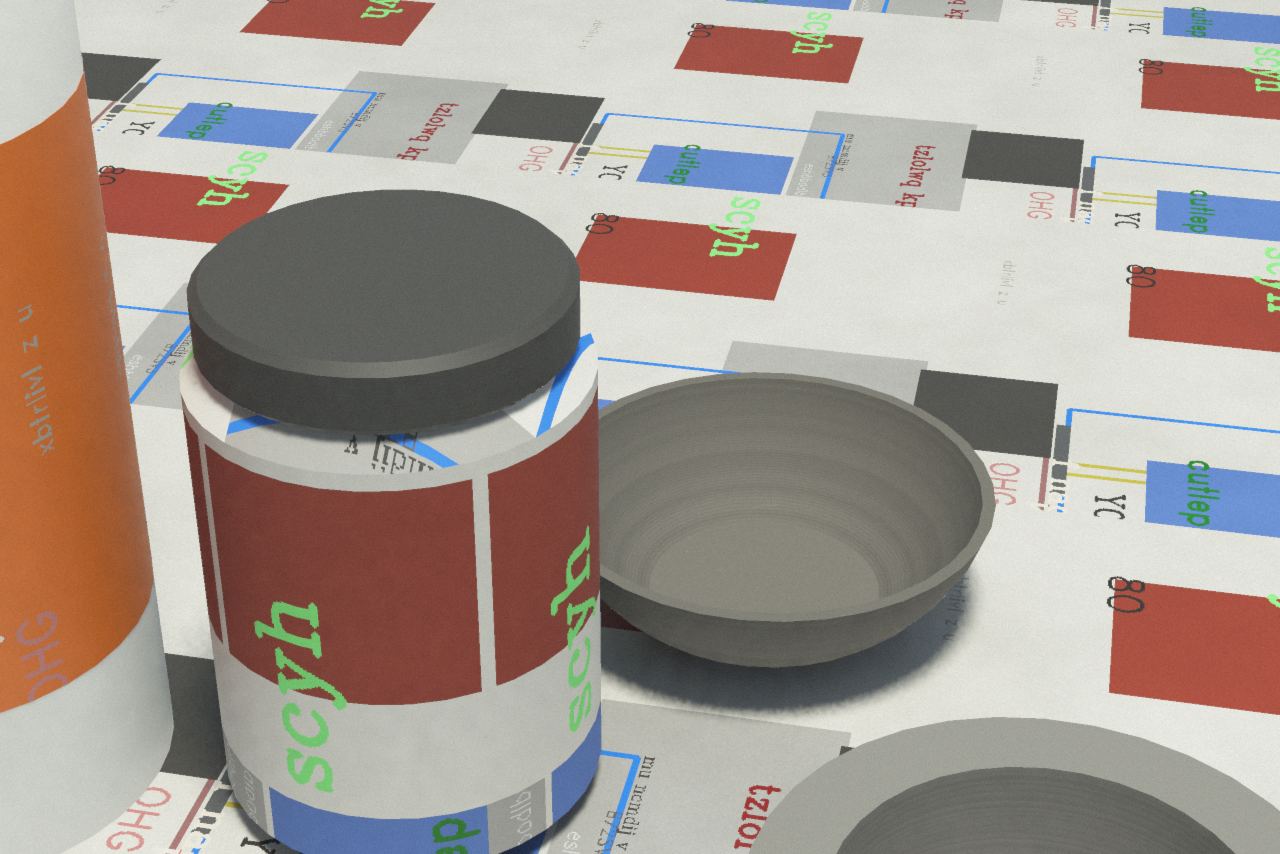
Are the camera and the bowl at (782, 515) separated by more than 1 m?
no
How far is the jar at (398, 520) from me, looking through this camera (m)? Round it.
0.40 m
Tell me how far into the scene the surface at (188, 534) sits, measured from the camera. Report lengths in m. Round it.
0.56 m
